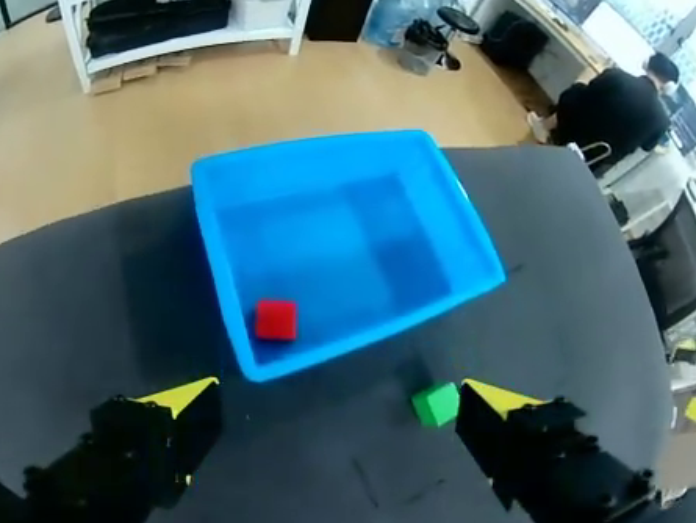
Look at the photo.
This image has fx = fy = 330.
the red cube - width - 3 centimetres
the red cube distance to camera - 24 centimetres
